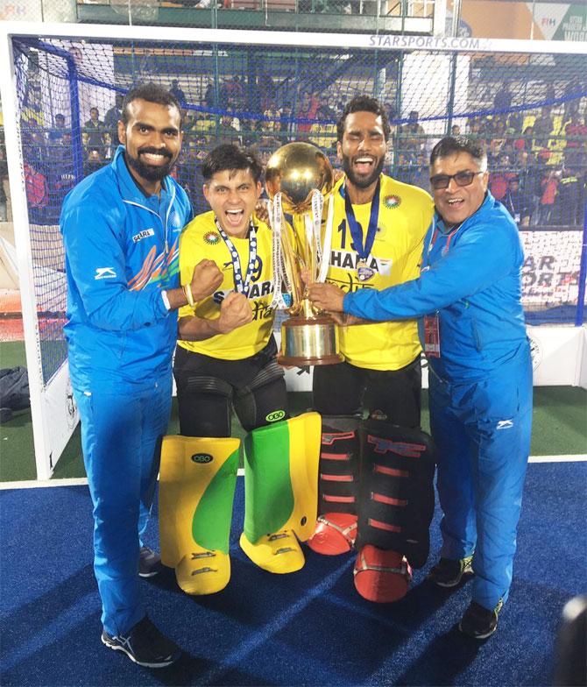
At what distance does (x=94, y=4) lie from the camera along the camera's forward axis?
12.5 metres

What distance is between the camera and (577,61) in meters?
9.24

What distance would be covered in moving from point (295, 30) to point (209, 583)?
12.1m

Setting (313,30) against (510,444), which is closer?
(510,444)

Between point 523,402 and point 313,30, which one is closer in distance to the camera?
point 523,402

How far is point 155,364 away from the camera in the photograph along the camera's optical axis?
7.57ft

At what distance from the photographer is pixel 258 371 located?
272cm

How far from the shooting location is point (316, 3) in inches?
506

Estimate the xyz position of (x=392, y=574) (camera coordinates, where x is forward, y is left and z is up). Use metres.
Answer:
(2.64, -0.43, -1.01)

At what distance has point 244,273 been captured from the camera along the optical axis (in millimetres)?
2555

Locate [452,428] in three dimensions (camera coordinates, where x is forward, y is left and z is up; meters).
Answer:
(2.50, -0.66, -0.35)

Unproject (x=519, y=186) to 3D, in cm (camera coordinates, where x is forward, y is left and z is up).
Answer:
(959, -359, 250)

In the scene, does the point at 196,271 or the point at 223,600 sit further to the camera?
the point at 223,600

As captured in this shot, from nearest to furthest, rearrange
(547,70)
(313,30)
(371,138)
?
(371,138) < (547,70) < (313,30)

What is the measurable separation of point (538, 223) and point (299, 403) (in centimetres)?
625

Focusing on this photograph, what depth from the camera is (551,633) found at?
239 cm

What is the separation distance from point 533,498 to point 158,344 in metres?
2.36

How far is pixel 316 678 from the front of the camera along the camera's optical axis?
7.13 ft

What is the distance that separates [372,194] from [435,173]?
401 mm

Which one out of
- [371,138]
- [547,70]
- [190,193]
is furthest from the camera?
[547,70]

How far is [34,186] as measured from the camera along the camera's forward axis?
4.23 metres

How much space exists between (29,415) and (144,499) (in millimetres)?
2503

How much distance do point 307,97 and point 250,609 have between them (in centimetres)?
920
